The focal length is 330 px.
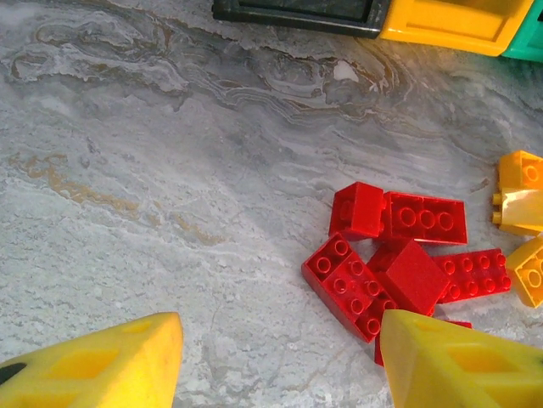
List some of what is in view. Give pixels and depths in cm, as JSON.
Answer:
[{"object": "red legos", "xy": [399, 256], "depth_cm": 20.5}]

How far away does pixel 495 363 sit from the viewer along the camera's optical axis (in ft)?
0.219

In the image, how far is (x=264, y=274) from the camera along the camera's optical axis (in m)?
0.210

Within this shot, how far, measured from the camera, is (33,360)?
0.213 ft

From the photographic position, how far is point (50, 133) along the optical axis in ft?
0.624

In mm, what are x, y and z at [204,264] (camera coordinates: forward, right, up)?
(200, -43, -36)

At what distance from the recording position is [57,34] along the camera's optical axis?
0.203 meters

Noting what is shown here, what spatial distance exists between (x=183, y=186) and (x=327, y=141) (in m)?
0.108

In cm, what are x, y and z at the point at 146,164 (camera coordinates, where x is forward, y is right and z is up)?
(20.2, -7.9, 2.4)

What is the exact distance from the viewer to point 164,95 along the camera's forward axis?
0.704 feet

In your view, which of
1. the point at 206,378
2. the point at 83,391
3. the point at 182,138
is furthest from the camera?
the point at 182,138

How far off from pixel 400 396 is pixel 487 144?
28.2cm

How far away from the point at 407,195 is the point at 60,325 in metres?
0.221

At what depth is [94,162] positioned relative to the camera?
0.194 meters

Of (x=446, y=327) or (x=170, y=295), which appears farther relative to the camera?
(x=170, y=295)

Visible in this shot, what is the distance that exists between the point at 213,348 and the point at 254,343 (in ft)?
0.079

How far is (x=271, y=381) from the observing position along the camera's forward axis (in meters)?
0.198
